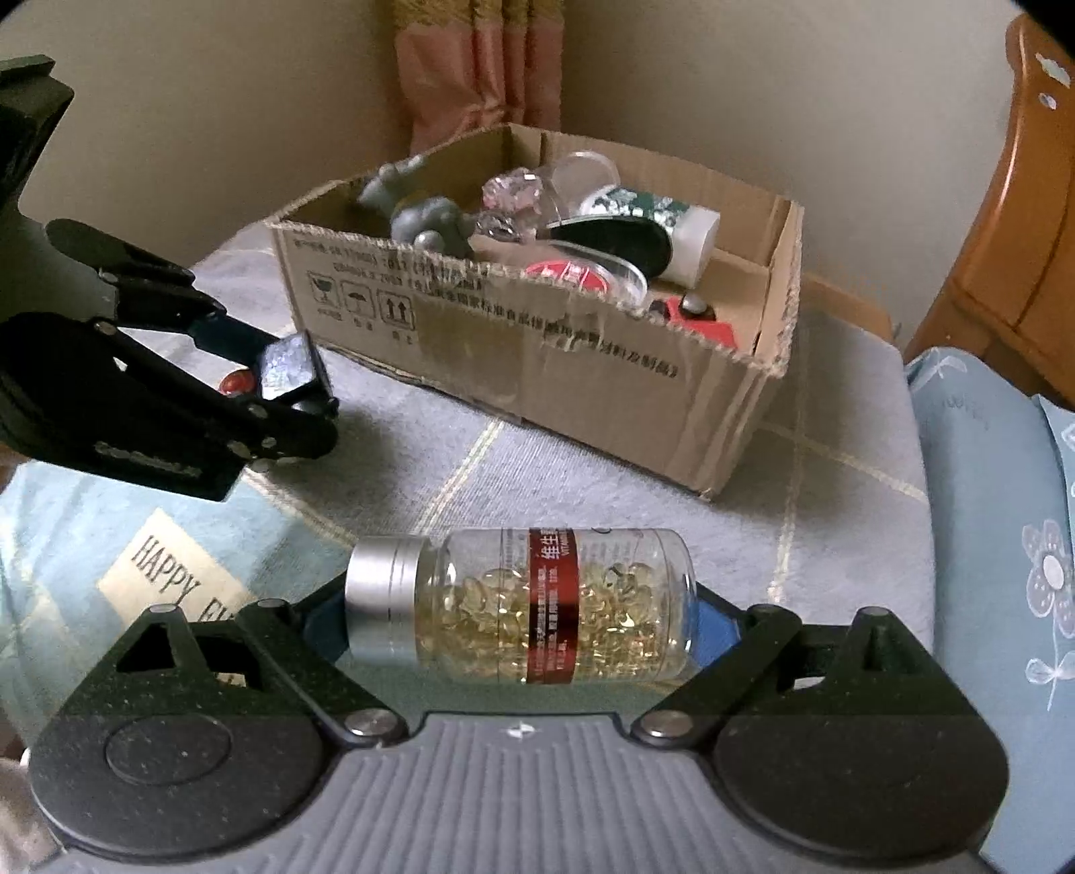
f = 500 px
Compared with 6cm, is the bottle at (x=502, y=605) narrower?
Answer: Yes
In terms of distance from the camera, is the cardboard box at (x=580, y=365) closer or farther than the bottle?
Answer: Farther
Is the cardboard box at (x=580, y=365) located up or down from the bottle, as seen in the picture?
Answer: Up
